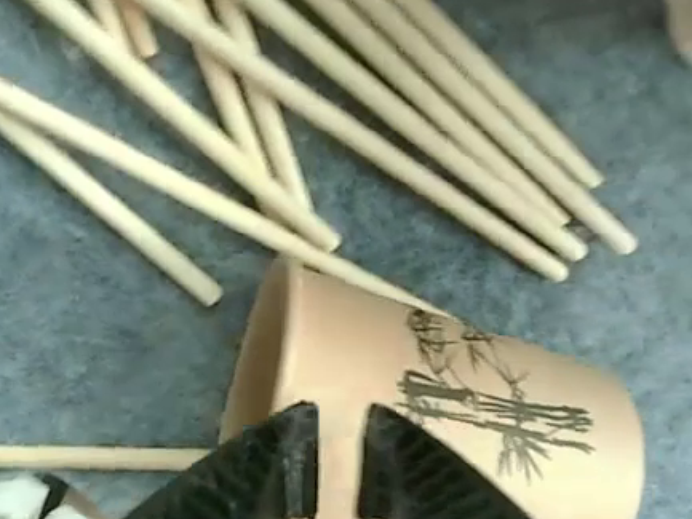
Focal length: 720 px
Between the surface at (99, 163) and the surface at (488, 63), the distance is 9.8 cm.
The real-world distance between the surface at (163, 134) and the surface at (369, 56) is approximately 5.4 cm.
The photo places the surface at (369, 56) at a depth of 17.3 cm.
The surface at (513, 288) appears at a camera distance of 19.7 cm.
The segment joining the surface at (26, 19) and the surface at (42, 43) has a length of 0.6 cm.
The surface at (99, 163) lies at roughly 17.9 cm from the camera.
